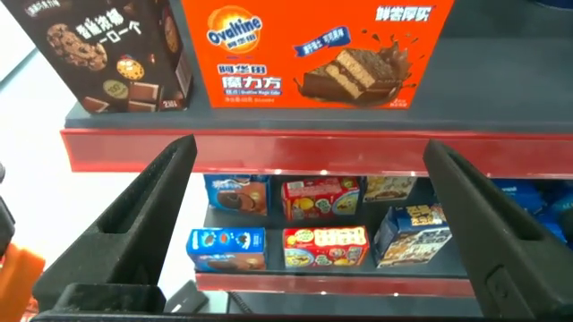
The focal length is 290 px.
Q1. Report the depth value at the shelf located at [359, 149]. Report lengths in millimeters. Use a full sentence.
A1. The shelf located at [359, 149] lies at roughly 230mm from the camera.

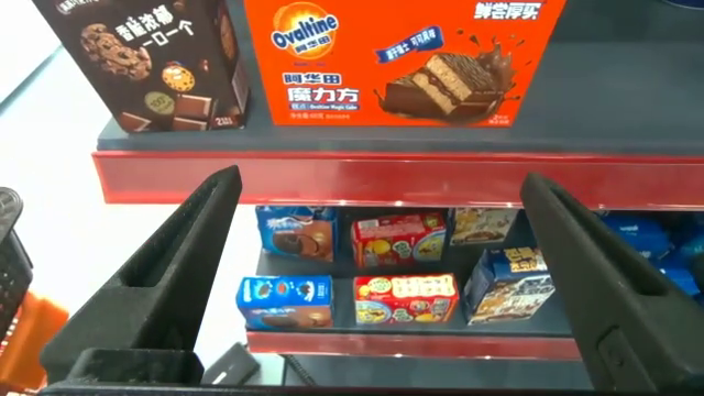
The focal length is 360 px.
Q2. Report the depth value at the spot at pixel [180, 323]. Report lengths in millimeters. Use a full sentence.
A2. The spot at pixel [180, 323] lies at roughly 86mm from the camera.

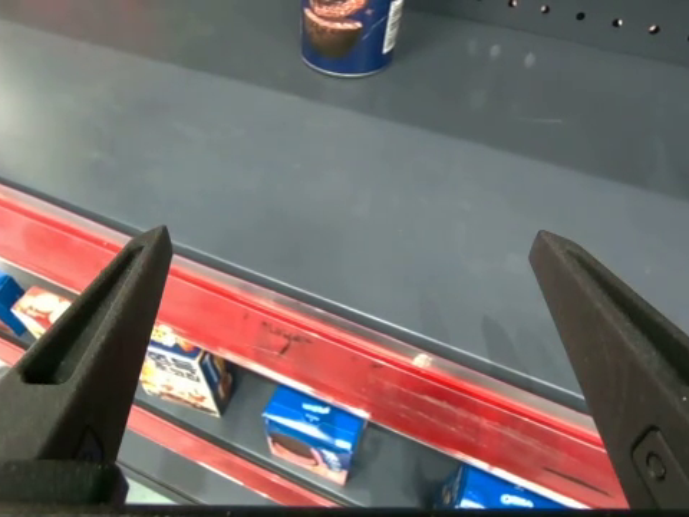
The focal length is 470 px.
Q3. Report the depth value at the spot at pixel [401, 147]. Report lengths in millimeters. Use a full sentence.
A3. The spot at pixel [401, 147] lies at roughly 299mm from the camera.

